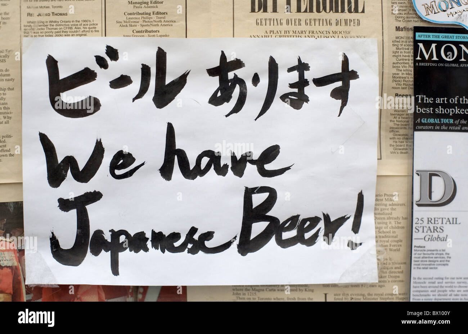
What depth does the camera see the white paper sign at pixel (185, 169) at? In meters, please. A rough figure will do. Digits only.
0.34
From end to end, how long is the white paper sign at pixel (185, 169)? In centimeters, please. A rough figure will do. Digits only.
29
